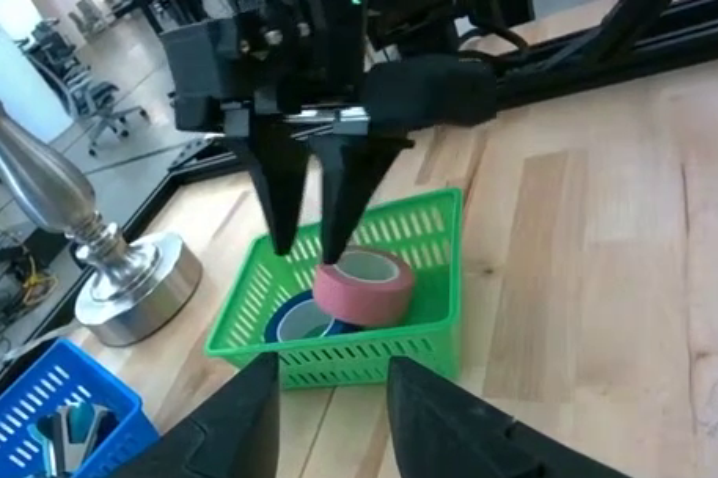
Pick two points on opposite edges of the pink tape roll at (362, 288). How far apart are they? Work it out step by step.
Actual size ≈ 5.7 cm
Edges: (313, 278), (410, 295)
Apparent size = √((410 − 313)² + (295 − 278)²) = 98 px
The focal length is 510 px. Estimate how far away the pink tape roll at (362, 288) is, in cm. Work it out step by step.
Depth = focal length × actual size / apparent size = 510 × 5.7 / 98 = 29.7 cm
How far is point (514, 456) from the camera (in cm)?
6.4
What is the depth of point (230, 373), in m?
0.371
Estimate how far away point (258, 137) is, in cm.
29.4
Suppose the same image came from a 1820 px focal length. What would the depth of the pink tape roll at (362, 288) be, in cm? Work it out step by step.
Depth = focal length × actual size / apparent size = 1820 × 5.7 / 98 = 105.9 cm
